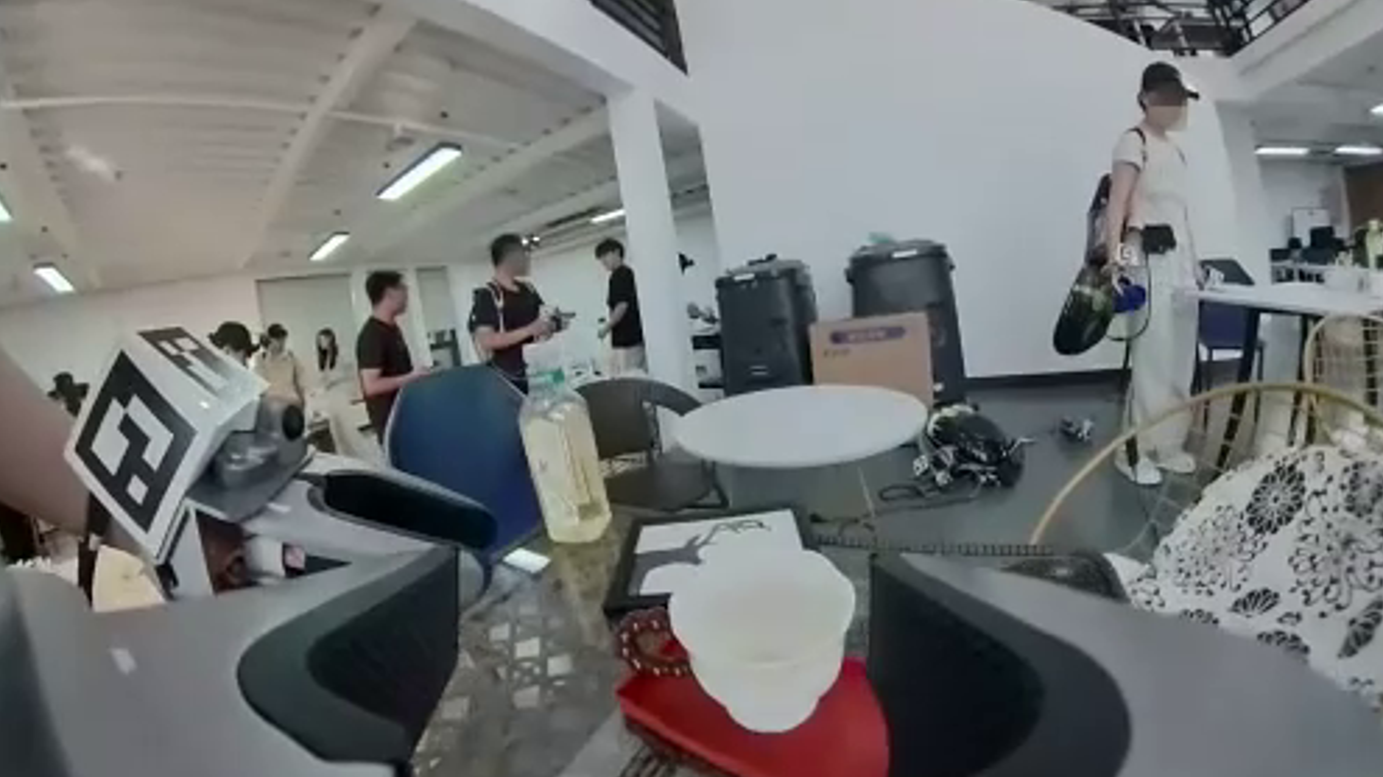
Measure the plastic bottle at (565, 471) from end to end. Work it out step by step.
Real size: about 23.1 cm
Edges: (539, 352), (581, 540)
Size in the image = sqrt((581 - 539)^2 + (540 - 352)^2) = 193 px
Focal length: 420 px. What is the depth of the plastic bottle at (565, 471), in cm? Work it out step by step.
Depth = focal length * real size / size in the image = 420 * 23.1 / 193 = 50.3 cm
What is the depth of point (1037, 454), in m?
1.577
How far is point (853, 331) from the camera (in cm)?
209.9
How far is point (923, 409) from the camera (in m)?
0.697
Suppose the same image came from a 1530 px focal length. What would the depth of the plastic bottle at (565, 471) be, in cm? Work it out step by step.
Depth = focal length * real size / size in the image = 1530 * 23.1 / 193 = 183.1 cm
